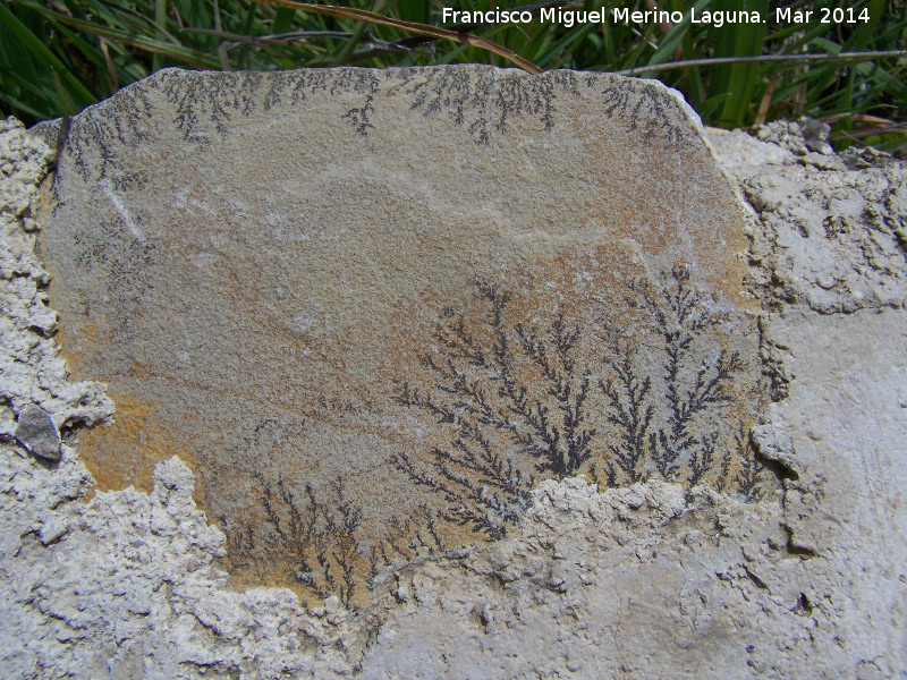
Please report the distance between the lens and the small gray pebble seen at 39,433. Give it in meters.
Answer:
That's 0.33m.
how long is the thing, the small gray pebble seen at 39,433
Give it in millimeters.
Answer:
It's 20mm long.
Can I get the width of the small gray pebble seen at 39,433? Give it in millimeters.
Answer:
13mm, roughly.
